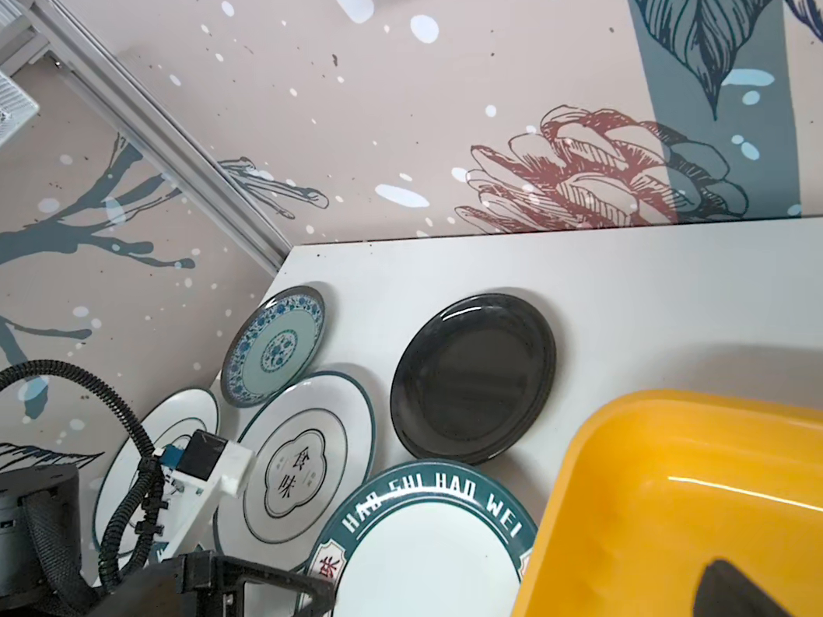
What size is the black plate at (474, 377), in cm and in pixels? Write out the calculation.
Actual span ≈ 14.1 cm
Opposite edges: (462, 461), (483, 294)
Apparent span = √((483 - 462)² + (461 - 294)²) = 168 px
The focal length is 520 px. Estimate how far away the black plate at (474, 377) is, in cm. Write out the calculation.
Distance from the camera = focal length × actual span / apparent span = 520 × 14.1 / 168 = 43.6 cm
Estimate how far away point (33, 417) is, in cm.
56.4
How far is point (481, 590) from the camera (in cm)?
34.8
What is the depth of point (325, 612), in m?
0.355
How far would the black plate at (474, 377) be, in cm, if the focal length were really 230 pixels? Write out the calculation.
Distance from the camera = focal length × actual span / apparent span = 230 × 14.1 / 168 = 19.3 cm
